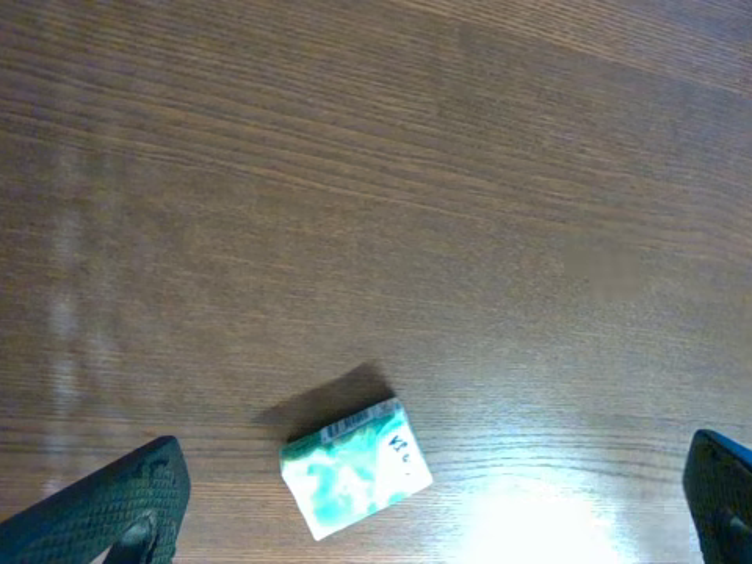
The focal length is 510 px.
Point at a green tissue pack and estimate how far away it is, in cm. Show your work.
Position in the image: (353, 464)
Edge pixels: (294, 496), (414, 439)
Span in the image = sqrt((414 - 294)**2 + (496 - 439)**2) = 133 px
Physical span ~ 7.2 cm
Distance from the camera = focal length * physical span / span in the image = 510 * 7.2 / 133 = 27.6 cm
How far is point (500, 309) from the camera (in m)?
0.315
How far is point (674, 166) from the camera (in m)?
0.323
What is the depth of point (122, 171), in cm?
25.5
